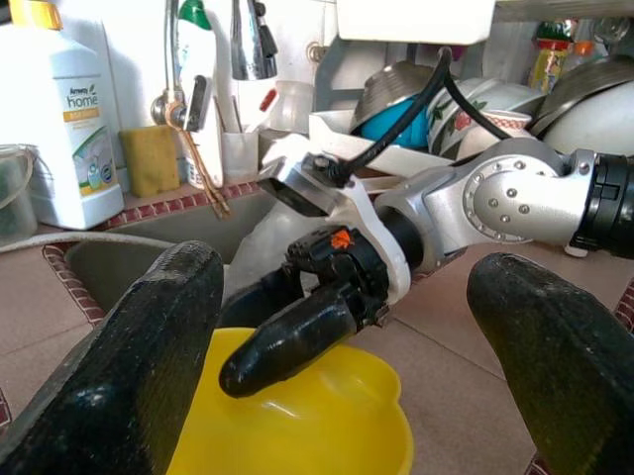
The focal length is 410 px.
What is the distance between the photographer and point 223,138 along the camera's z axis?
0.588 metres

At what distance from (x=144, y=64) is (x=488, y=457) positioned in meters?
0.574

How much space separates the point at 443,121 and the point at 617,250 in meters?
0.420

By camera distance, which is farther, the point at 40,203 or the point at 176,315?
the point at 40,203

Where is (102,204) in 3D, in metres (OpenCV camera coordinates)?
(-0.251, -0.037, 0.464)

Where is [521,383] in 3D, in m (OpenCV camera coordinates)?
(0.042, 0.030, 0.080)

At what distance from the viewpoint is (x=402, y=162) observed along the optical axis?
0.559 m

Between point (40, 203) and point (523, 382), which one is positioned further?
point (40, 203)

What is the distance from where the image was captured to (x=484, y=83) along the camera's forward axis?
1.943 ft

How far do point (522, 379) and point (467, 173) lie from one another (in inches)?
7.32

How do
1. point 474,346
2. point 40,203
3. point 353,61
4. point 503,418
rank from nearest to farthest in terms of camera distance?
point 503,418
point 474,346
point 40,203
point 353,61

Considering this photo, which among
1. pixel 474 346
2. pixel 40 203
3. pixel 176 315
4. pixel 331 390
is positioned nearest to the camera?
pixel 176 315

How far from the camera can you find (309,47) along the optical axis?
71.4 centimetres

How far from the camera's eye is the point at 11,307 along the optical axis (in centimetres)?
32.4

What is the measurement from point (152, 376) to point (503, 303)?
2.81 inches

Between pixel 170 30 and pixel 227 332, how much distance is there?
0.457 meters

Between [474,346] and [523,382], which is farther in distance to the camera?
[474,346]

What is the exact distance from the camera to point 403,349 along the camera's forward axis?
29.4 centimetres

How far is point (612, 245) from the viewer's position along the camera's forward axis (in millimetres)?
220

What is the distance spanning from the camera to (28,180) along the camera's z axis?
0.403 meters

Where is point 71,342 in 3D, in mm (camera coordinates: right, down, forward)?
(-178, 78, 288)

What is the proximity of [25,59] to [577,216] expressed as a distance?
1.566ft

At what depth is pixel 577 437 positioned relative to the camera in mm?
65
